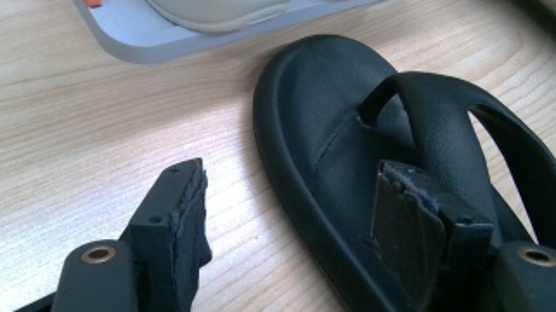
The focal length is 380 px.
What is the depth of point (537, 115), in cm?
28.6
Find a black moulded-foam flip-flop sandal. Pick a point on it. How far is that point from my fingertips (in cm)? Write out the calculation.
Where the fingertips would meet: at (286, 190), depth ≈ 11.2 cm
Black moulded-foam flip-flop sandal: at (354, 118), depth ≈ 20.3 cm
Forward = object depth − fingertip depth = 20.3 − 11.2 = 9.1 cm
Right of the fingertips ≈ 4.5 cm
Down from the fingertips ≈ -3.7 cm
Total distance = √(forward² + right² + down²) = √(9.1² + 4.5² + (-3.7)²) = 10.8 cm
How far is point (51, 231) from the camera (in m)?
0.147
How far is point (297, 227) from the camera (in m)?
0.172
